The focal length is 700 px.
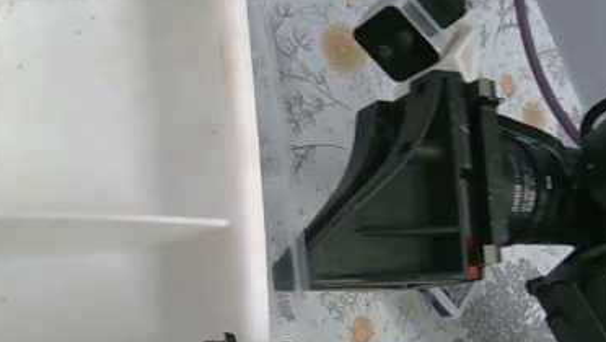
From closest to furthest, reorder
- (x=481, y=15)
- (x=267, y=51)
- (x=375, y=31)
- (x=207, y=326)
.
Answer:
(x=207, y=326) < (x=375, y=31) < (x=267, y=51) < (x=481, y=15)

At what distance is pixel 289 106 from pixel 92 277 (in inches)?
13.91

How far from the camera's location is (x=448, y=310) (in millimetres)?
508

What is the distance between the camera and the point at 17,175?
177 mm

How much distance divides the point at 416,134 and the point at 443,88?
0.084 feet

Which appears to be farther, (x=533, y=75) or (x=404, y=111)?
(x=533, y=75)

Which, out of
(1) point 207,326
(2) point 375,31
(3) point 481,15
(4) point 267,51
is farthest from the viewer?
(3) point 481,15

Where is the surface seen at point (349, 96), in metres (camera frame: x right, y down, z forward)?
(0.033, -0.053, 0.532)

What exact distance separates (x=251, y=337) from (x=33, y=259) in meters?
0.059

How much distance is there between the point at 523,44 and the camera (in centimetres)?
65.8

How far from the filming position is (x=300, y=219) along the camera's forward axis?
0.479m

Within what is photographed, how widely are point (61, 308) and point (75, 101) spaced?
56 mm

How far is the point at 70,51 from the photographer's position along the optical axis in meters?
0.184

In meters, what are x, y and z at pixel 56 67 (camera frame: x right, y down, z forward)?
(-0.064, -0.026, 0.183)

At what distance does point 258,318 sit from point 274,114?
36.3cm

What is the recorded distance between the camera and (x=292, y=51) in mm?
515

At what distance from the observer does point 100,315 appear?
0.153 meters

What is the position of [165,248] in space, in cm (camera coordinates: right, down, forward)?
(-3.1, 1.7, 15.4)

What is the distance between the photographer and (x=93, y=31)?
0.606ft

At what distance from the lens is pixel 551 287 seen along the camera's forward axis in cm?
39.3

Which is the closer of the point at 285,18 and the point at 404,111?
the point at 404,111

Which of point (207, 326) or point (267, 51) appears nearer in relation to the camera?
point (207, 326)

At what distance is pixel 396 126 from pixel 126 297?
239mm
